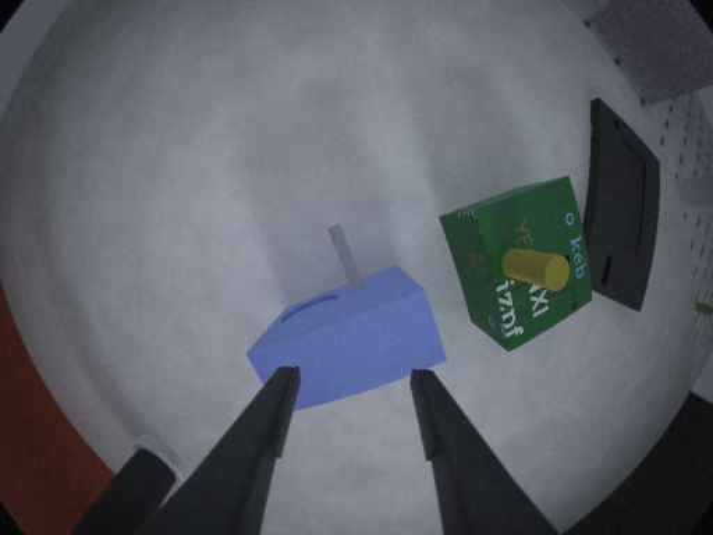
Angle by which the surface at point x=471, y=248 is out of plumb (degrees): 0
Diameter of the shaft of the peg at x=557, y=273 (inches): 0.7
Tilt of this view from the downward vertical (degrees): 8
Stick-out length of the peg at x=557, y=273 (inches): 1.5
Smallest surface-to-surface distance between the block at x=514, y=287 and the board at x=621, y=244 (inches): 1.4
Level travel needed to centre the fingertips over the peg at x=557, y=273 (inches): 3.9
